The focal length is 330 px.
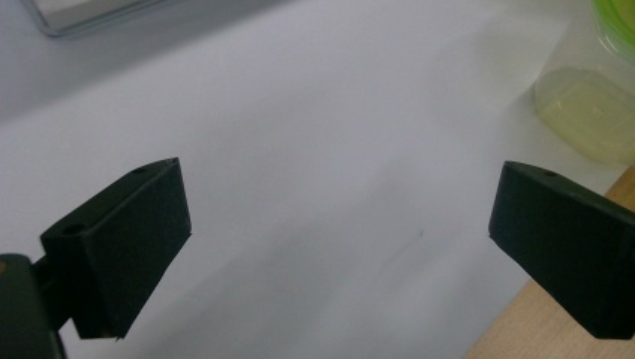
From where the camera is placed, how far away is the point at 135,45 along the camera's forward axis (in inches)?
7.22

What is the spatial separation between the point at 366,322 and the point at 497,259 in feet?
0.221

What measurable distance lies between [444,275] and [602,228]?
0.083m

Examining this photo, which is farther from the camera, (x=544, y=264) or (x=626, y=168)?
(x=626, y=168)

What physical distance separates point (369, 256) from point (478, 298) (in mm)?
49

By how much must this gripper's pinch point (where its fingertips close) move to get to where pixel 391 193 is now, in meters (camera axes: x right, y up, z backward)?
(0.026, 0.001, -0.042)

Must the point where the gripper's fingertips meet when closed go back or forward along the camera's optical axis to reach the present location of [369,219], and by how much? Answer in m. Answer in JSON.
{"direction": "forward", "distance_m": 0.035}

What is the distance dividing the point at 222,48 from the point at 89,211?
0.150 m

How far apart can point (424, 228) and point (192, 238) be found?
0.102 metres

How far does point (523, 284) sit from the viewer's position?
14.1 cm

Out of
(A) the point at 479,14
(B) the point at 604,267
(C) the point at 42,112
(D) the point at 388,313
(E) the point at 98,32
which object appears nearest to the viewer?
(B) the point at 604,267

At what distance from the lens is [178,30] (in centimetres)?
19.2

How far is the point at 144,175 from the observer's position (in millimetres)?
78

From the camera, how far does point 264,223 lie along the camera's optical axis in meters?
0.143

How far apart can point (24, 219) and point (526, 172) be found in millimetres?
184

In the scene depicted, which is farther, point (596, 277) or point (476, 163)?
point (476, 163)

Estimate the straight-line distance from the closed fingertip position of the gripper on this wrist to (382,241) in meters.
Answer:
0.041

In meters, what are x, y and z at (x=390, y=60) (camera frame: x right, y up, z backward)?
(0.044, 0.072, -0.196)

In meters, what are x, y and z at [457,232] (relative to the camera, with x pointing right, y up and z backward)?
(0.064, -0.024, -0.149)

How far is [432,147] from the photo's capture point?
0.558 feet

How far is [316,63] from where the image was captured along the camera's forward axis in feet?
0.622

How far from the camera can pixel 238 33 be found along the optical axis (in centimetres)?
19.5

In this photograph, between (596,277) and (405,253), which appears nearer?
(596,277)

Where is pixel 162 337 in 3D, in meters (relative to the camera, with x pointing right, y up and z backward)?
(-0.057, -0.058, -0.119)

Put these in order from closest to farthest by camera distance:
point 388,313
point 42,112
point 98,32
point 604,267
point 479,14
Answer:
point 604,267, point 388,313, point 42,112, point 98,32, point 479,14

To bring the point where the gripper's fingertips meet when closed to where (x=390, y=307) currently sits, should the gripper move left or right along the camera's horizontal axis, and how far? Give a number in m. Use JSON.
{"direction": "right", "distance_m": 0.020}

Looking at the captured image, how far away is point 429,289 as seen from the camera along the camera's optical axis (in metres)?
0.136
